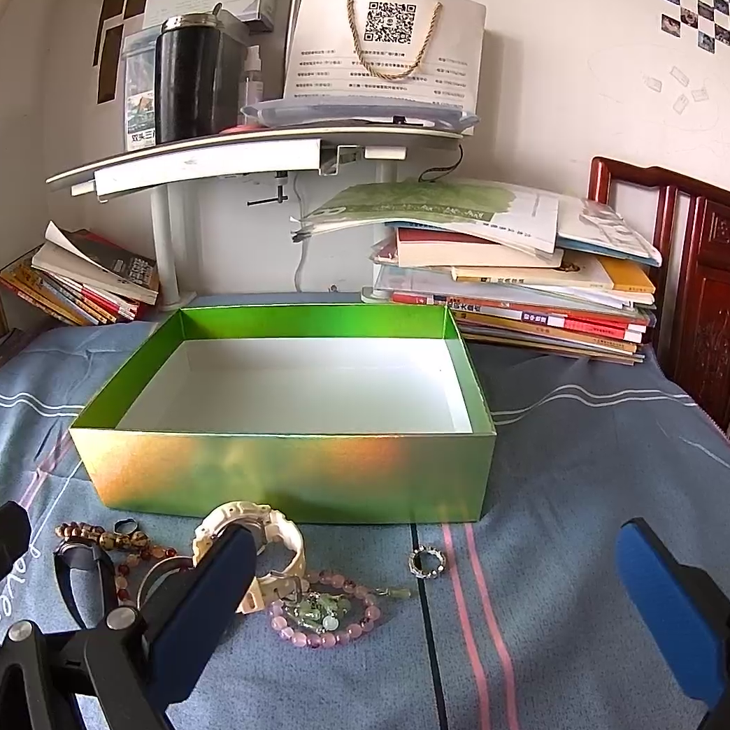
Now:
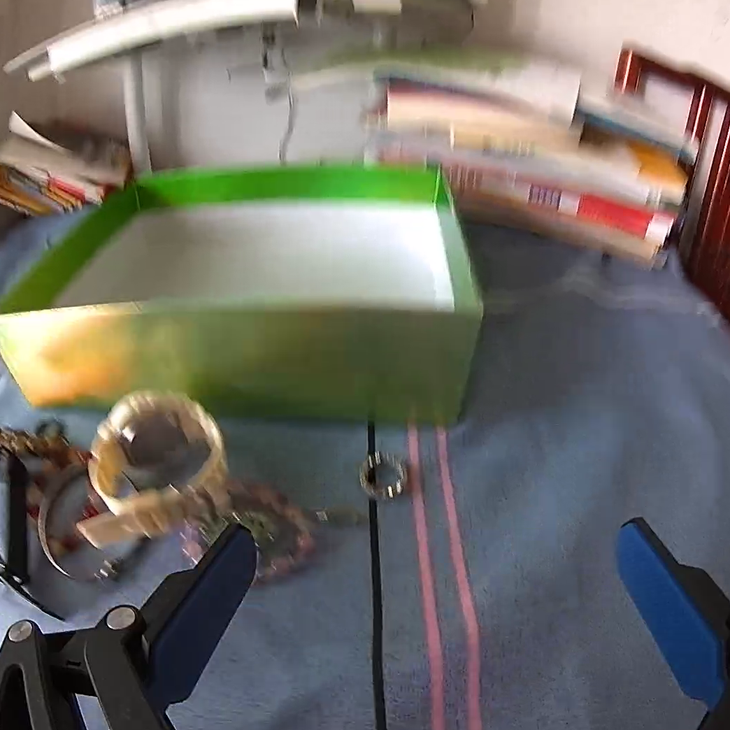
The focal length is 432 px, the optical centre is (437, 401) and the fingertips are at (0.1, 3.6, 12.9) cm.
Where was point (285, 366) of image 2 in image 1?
[338, 480]
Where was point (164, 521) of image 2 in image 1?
[260, 602]
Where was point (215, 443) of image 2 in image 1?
[293, 541]
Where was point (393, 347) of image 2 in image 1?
[424, 463]
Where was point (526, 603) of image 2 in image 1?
[546, 644]
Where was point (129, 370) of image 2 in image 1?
[207, 482]
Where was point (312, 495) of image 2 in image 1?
[373, 578]
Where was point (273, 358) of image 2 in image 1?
[327, 474]
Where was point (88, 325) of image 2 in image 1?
[169, 445]
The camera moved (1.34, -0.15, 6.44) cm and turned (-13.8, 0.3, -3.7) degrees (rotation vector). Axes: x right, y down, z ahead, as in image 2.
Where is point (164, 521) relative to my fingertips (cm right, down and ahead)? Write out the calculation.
Match in image 1: (260, 602)
Lens distortion: too large to triangulate
Depth by eye ≈ 14.3 cm
Right of the camera ≈ -11.0 cm
Down from the camera ≈ 4.8 cm
Offset = (right, down, depth) − fingertips = (-11.0, 4.8, 14.3) − (0.1, 3.6, 12.9) = (-11.1, 1.2, 1.4) cm
Would the fingertips close on that exact spot? no
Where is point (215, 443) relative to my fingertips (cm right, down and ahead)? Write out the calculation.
Match in image 1: (293, 541)
Lens distortion: too large to triangulate
Depth by eye ≈ 16.6 cm
Right of the camera ≈ -9.5 cm
Down from the camera ≈ 1.8 cm
Offset = (right, down, depth) − fingertips = (-9.5, 1.8, 16.6) − (0.1, 3.6, 12.9) = (-9.6, -1.8, 3.7) cm
Would the fingertips close on that exact spot? no
